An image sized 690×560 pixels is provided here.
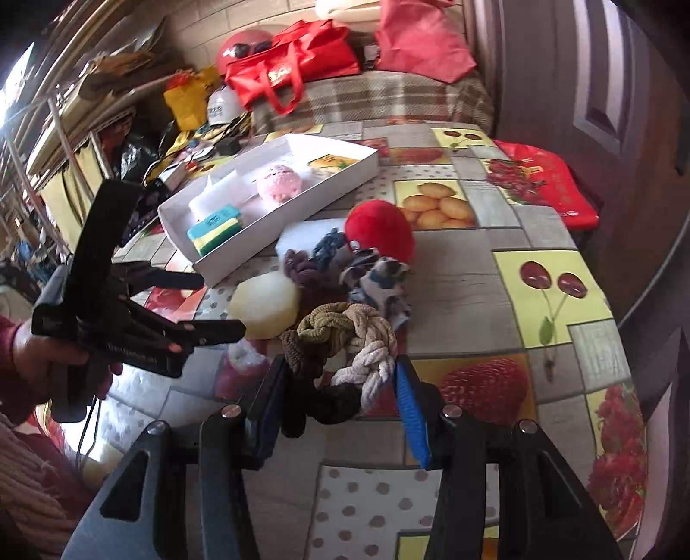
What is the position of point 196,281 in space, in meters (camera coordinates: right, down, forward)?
(-0.150, -0.011, 0.245)

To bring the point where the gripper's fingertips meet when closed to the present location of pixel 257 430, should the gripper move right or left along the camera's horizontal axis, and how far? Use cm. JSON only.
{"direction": "left", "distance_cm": 2.5}

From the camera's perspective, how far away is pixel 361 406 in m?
0.107

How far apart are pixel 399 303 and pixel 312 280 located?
76mm

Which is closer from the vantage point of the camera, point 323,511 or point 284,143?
point 323,511

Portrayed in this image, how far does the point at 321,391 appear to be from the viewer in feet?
0.353

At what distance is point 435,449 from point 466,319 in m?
0.170

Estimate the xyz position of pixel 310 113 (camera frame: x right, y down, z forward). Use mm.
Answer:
(-97, -544, 673)

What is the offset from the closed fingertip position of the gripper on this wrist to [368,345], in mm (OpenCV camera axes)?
(10, -13, -15)

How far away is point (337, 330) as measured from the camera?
0.121 metres

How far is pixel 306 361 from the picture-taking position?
4.41 inches

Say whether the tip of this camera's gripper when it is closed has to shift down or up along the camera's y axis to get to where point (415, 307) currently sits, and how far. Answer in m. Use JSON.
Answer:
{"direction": "up", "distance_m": 0.023}

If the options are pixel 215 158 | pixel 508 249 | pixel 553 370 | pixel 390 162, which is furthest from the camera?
pixel 215 158

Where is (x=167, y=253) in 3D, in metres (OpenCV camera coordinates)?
(-0.267, -0.059, 0.342)

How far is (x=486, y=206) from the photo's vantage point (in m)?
0.297

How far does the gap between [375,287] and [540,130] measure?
0.793m

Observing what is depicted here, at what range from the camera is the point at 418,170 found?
376 millimetres

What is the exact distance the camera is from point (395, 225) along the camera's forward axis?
222mm

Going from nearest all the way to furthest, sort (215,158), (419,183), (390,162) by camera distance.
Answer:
(419,183)
(390,162)
(215,158)

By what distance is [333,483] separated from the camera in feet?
0.468

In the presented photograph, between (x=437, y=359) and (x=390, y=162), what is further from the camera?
(x=390, y=162)

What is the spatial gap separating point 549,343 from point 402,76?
71.6 cm

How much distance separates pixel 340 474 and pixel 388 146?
1.689 feet

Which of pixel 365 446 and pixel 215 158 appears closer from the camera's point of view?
pixel 365 446

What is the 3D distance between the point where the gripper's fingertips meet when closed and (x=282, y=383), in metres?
0.041

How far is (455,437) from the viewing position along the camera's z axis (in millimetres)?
61

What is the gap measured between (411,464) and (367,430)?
40 mm
